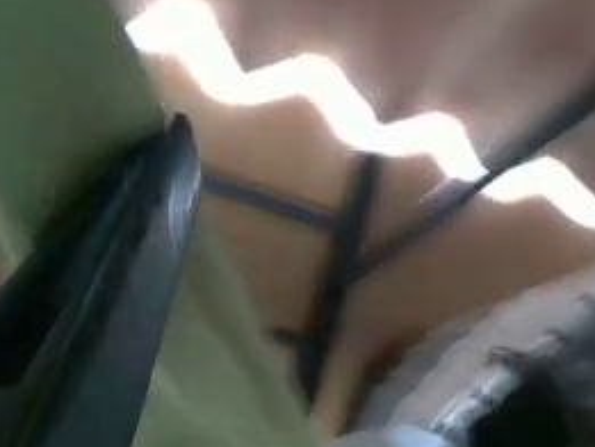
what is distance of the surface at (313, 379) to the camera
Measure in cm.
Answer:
91.9 cm
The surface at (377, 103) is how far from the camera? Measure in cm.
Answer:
97.8 cm
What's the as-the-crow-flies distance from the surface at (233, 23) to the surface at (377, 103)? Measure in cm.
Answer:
21.0 cm
